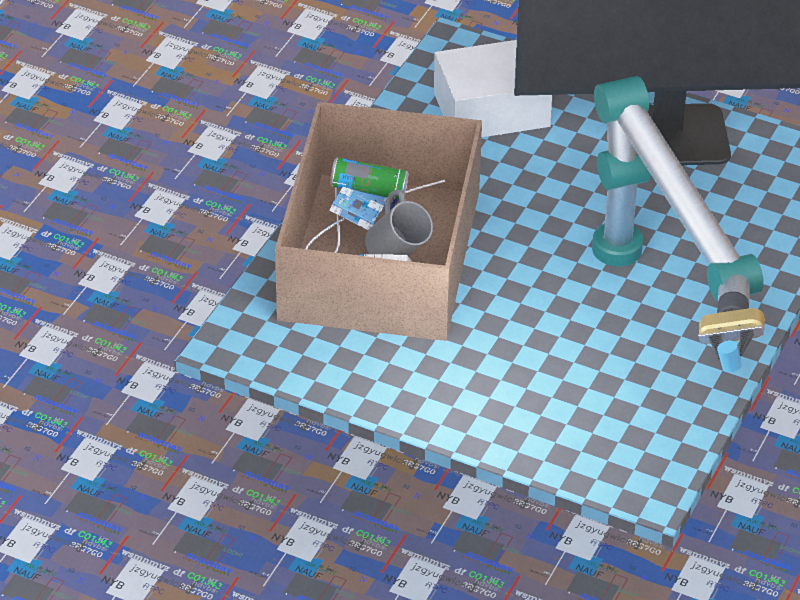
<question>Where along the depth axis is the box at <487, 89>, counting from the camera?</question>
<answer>approximately 5.43 meters</answer>
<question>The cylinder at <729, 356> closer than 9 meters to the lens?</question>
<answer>yes</answer>
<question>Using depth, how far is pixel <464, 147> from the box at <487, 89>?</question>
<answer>approximately 0.18 meters</answer>
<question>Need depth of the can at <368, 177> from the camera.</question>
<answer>approximately 5.17 meters</answer>
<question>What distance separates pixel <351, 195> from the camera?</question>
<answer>approximately 5.18 meters</answer>
